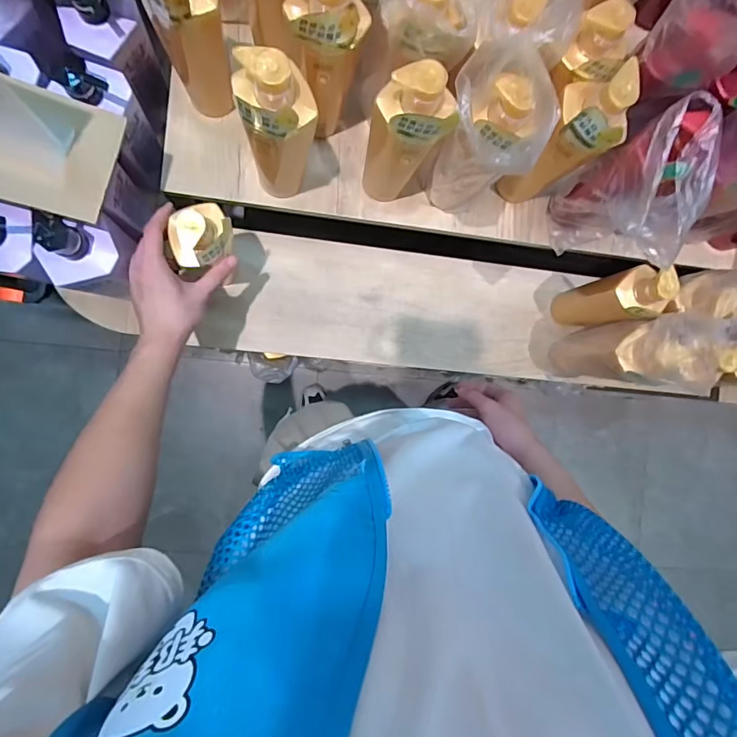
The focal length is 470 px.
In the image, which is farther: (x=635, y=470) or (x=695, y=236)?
(x=635, y=470)

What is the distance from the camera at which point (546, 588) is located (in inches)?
10.18

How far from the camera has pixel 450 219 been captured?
0.70 m

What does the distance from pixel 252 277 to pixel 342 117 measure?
284 millimetres

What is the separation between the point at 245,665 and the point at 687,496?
1937 millimetres

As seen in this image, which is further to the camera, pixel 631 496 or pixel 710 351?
pixel 631 496

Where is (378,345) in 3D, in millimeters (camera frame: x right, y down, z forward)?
(17, -40, 801)

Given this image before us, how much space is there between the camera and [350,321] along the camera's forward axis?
2.625 feet

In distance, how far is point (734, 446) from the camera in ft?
5.52

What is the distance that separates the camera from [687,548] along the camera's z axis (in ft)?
5.51

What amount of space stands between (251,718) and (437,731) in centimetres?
7.3

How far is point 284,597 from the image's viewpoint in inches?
9.32

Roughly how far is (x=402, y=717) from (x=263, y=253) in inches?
28.05

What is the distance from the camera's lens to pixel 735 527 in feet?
5.56

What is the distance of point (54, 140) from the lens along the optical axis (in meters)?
0.48

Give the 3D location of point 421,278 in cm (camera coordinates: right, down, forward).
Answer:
(9.4, -15.9, 82.6)

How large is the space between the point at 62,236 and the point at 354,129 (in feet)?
1.34

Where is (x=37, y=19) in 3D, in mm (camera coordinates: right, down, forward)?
(-398, -420, 561)

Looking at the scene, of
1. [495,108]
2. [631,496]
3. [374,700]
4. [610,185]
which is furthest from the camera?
[631,496]

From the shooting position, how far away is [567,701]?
0.650 ft

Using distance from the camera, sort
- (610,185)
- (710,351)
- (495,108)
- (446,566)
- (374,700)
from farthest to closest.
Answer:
1. (710,351)
2. (610,185)
3. (495,108)
4. (446,566)
5. (374,700)

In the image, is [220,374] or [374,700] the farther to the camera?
[220,374]

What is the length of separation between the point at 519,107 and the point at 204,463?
1306 millimetres
